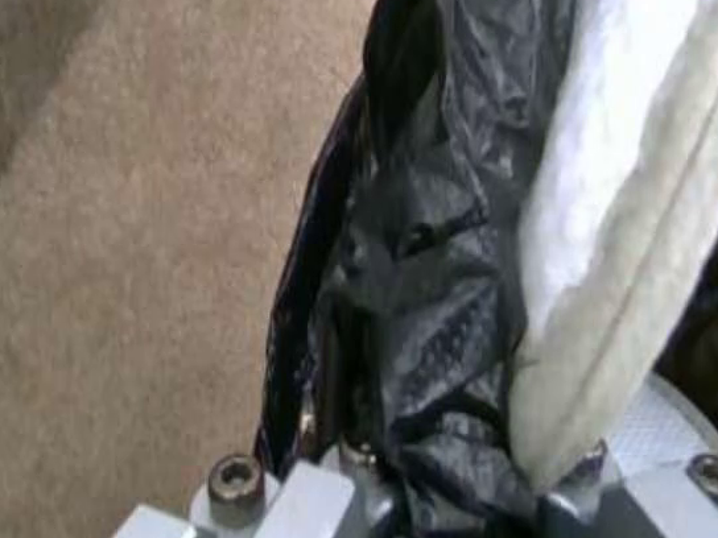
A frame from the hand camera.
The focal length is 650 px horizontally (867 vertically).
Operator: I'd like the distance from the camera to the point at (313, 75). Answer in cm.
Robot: Close to 64.9 cm.
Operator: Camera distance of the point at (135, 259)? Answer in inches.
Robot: Approximately 19.9 in.
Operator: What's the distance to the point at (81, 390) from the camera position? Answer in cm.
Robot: It's roughly 45.5 cm from the lens.
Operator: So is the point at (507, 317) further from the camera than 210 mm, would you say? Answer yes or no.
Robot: No
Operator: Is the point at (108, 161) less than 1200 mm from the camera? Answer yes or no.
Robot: Yes
